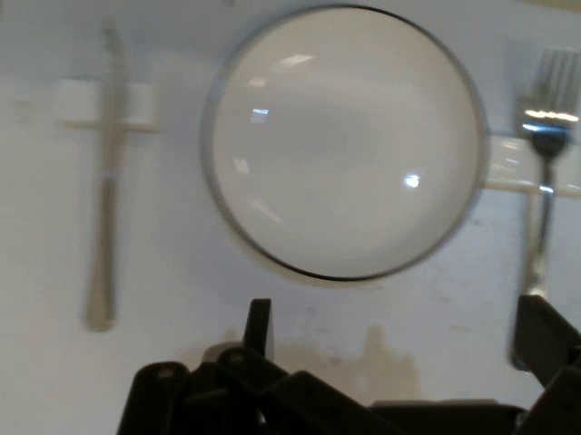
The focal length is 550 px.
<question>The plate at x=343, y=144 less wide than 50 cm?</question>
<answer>yes</answer>
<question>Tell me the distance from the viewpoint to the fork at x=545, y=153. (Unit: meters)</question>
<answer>approx. 0.365 m</answer>
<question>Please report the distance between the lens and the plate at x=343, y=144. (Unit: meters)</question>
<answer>approx. 0.389 m</answer>
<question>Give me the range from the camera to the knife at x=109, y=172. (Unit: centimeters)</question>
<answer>approx. 40.9 cm</answer>
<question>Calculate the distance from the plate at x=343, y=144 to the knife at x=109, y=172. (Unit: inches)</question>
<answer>approx. 6.9 in</answer>
